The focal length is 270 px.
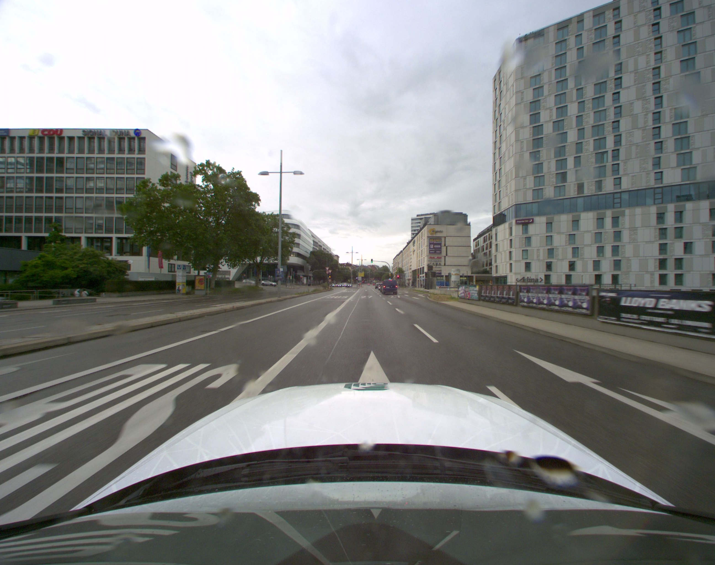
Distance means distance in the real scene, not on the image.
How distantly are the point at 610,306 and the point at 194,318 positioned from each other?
15267 mm

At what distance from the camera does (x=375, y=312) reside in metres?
13.9

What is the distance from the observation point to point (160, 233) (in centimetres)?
3105

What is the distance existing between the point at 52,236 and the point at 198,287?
86.8ft

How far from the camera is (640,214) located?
2059 inches

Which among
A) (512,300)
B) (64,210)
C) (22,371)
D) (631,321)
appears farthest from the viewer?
(64,210)

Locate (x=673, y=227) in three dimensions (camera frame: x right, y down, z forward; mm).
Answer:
(58224, -9838, 50033)

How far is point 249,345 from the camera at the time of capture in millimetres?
6838

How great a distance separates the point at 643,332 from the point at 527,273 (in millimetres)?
63087

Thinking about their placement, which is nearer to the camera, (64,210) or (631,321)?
(631,321)

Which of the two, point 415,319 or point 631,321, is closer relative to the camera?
point 631,321

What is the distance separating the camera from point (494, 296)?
13.9 m

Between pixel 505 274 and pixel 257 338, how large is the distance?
7133 cm

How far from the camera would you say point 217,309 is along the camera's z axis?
14.7 meters

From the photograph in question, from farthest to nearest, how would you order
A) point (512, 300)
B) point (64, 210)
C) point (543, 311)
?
point (64, 210), point (512, 300), point (543, 311)

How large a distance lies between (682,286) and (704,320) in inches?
2703

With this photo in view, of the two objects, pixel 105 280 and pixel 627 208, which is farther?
pixel 627 208

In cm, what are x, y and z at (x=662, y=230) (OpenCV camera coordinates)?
(5752, -961, 5130)

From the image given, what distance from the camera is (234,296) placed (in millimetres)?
32347

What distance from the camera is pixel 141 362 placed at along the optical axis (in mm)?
5539

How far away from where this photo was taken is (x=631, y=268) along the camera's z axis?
173 ft

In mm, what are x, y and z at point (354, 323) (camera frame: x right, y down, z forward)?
(-320, 1627, 10283)

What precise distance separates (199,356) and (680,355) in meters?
9.76
